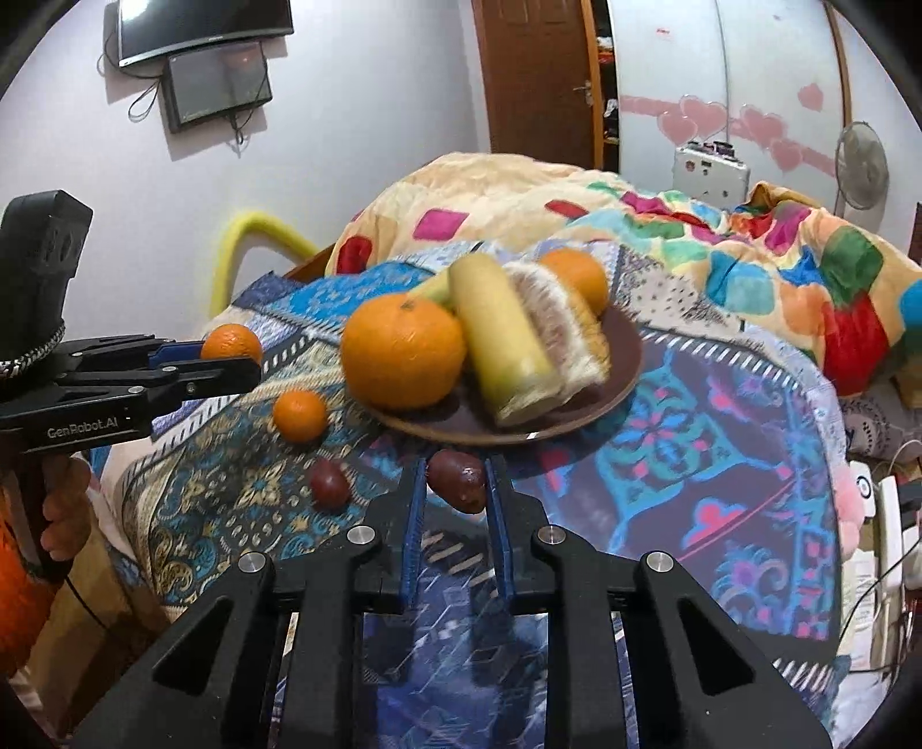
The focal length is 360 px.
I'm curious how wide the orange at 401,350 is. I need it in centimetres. 6.2 cm
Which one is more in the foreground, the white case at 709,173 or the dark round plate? the dark round plate
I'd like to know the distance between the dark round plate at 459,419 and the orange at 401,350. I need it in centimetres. 4.9 cm
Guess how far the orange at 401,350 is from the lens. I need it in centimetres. 16.3 cm
